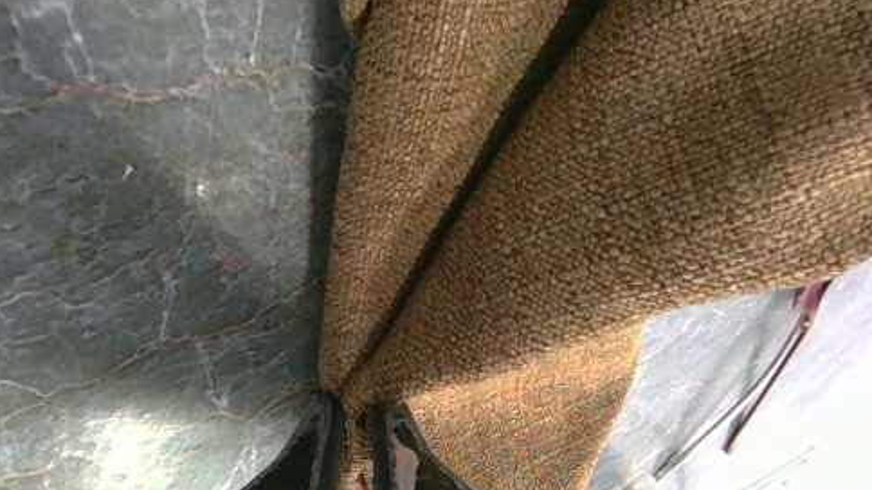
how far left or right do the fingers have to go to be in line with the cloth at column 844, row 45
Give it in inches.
The arm's lateral step to align the jaws with the cloth at column 844, row 45 is 2.2 inches to the right.
